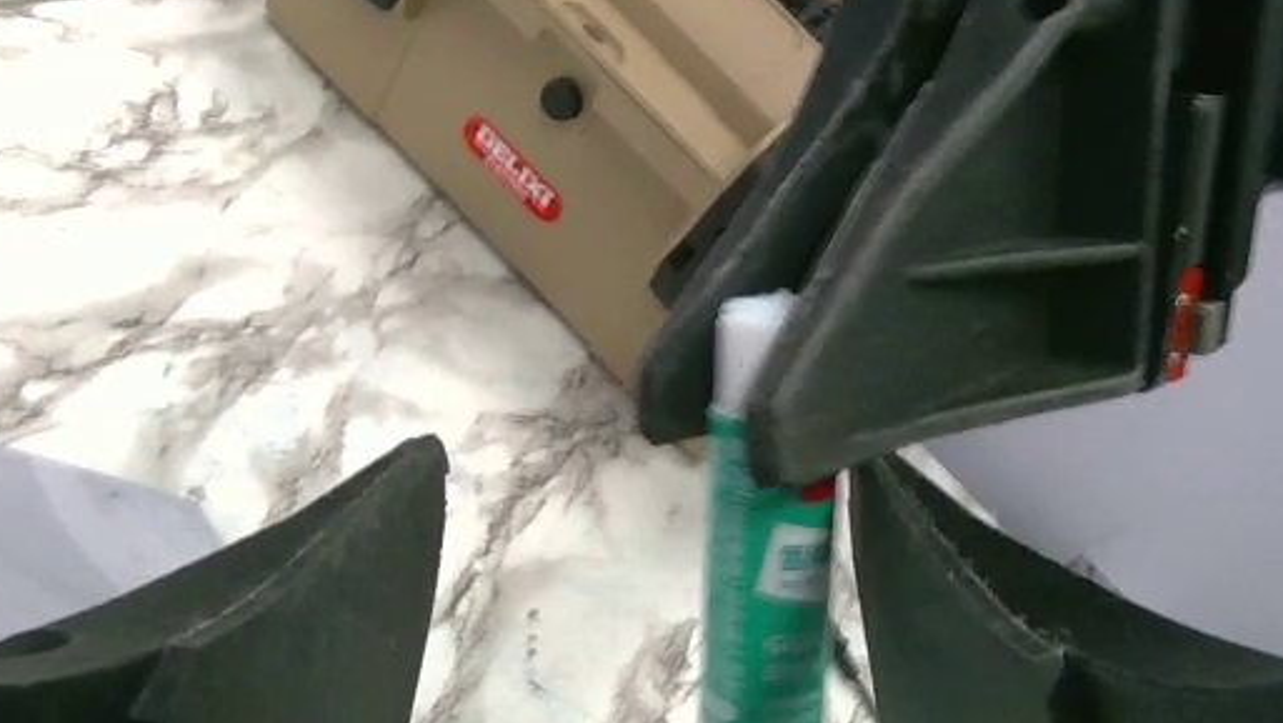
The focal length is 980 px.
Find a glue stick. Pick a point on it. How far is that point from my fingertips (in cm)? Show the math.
Where the fingertips would meet: pixel (646, 464), depth ≈ 14.9 cm
Glue stick: pixel (769, 564), depth ≈ 13.8 cm
Forward = object depth − fingertip depth = 13.8 − 14.9 = -1.1 cm
Right of the fingertips ≈ 1.8 cm
Down from the fingertips ≈ 1.3 cm
Total distance = √(forward² + right² + down²) = √((-1.1)² + 1.8² + 1.3²) = 2.5 cm
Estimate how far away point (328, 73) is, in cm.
62.2
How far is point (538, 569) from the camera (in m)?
0.510
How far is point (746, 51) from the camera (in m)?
0.505
